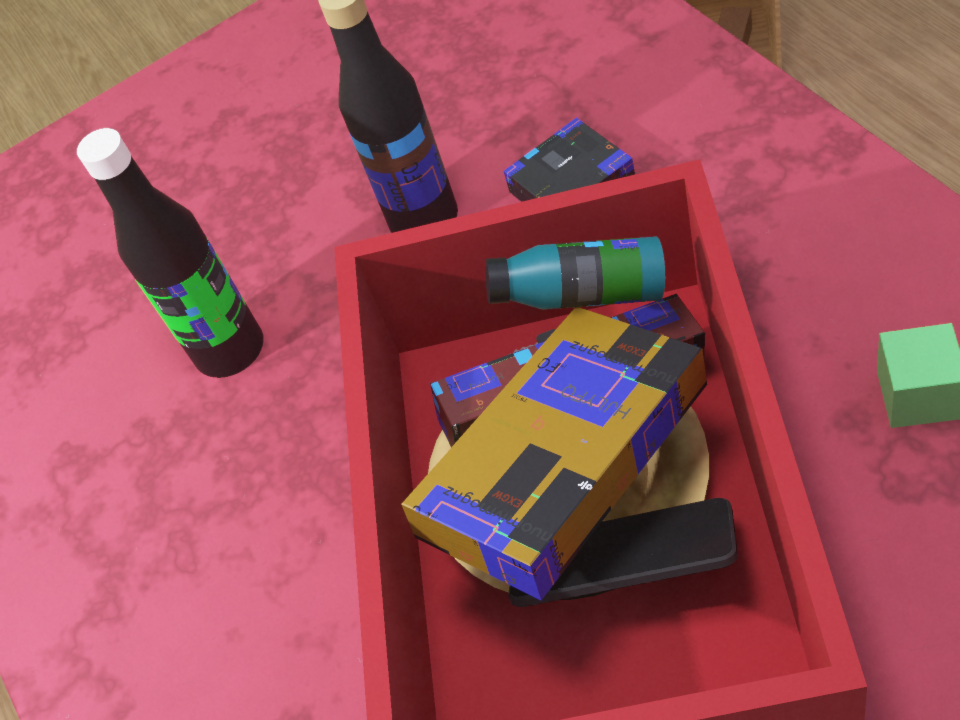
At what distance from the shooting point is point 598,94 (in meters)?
1.100

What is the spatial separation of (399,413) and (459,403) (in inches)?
3.45

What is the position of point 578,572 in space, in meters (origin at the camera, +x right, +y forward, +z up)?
(0.061, 0.795, -0.132)

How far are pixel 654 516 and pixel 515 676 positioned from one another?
13.5cm

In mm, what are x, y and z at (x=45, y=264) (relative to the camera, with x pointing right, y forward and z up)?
(-383, 1127, 84)

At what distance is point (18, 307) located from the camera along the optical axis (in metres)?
1.103

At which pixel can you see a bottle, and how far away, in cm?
(579, 274), 82.4 cm

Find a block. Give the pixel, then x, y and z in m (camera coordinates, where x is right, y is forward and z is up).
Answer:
[920, 375], at (0.284, 0.824, -0.010)

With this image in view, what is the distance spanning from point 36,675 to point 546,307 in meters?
0.438

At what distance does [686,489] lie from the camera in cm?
84.8

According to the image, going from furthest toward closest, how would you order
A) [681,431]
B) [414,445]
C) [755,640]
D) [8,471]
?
[8,471] > [414,445] > [681,431] > [755,640]

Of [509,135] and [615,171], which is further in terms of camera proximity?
[509,135]

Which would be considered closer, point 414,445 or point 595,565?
point 595,565

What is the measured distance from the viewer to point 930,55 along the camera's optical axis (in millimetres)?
2071

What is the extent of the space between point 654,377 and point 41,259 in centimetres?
61.1

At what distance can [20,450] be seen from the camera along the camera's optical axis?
1.011 metres

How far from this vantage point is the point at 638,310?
888mm

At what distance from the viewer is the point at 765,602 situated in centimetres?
80.5

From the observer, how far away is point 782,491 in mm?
717
